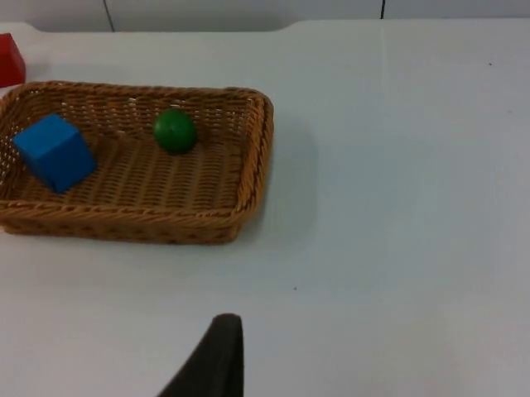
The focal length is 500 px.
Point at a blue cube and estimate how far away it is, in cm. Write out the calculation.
Position in the image: (54, 150)
Edges: (37, 122), (75, 184)
Apparent size = sqrt((75 - 37)^2 + (184 - 122)^2) = 73 px
Real size ≈ 7.0 cm
Depth = focal length * real size / apparent size = 500 * 7.0 / 73 = 47.9 cm
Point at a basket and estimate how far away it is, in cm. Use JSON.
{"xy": [252, 166], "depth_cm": 45.3}
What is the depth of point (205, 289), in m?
0.447
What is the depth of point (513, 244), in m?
0.461
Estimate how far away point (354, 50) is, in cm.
68.0
